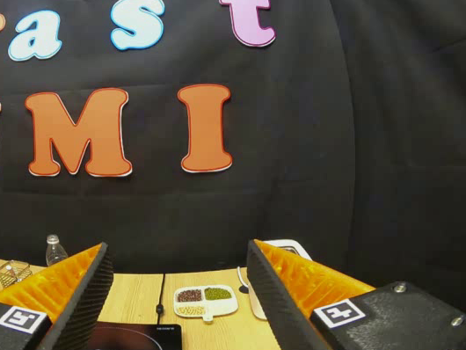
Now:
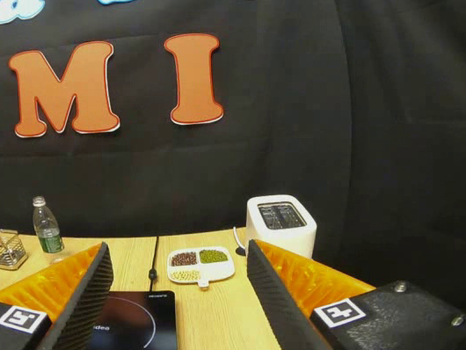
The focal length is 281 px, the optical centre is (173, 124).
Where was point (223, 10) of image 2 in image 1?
[236, 59]
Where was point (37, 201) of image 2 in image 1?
[51, 239]
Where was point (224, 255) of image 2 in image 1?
[228, 293]
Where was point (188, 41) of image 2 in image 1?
[201, 92]
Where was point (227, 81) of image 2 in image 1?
[236, 131]
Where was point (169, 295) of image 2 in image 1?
[175, 327]
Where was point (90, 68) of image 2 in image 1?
[105, 114]
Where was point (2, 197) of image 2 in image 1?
[13, 230]
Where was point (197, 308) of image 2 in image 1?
[201, 339]
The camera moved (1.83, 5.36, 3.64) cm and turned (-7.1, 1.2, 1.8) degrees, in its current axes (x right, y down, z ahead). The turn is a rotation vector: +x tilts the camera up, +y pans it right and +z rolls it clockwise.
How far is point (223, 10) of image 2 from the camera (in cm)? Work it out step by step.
Same point in image 1: (236, 59)
Lens distortion: too large to triangulate
Depth ≈ 79.0 cm
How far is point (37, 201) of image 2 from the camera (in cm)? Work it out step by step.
Same point in image 1: (51, 239)
Lens distortion: too large to triangulate
Depth ≈ 57.7 cm
